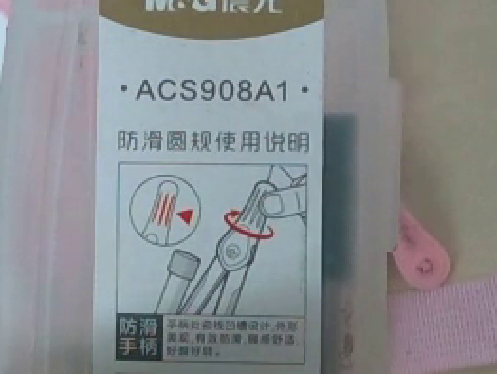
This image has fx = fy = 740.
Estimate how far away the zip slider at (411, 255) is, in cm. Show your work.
Actual span ≈ 1.4 cm
Edge pixels: (399, 268), (431, 236)
Span in the image = sqrt((431 - 399)^2 + (268 - 236)^2) = 45 px
Depth = focal length * actual span / span in the image = 740 * 1.4 / 45 = 23.0 cm
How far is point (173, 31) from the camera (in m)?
0.083
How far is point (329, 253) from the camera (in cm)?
7.8
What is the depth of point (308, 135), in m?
0.079
